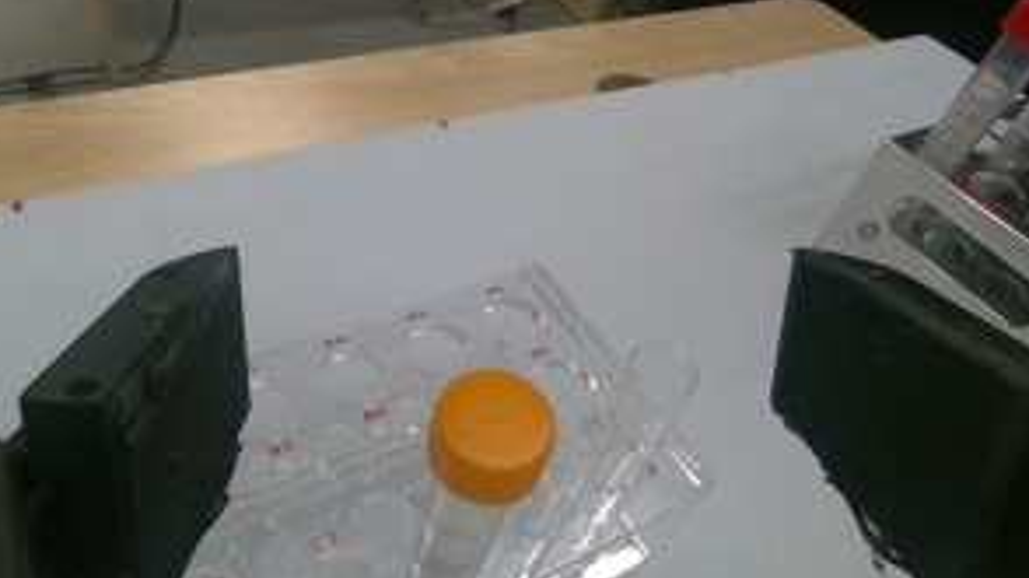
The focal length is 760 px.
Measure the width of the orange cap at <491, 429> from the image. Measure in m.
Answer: about 0.020m
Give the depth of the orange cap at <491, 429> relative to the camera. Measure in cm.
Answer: about 12.4cm
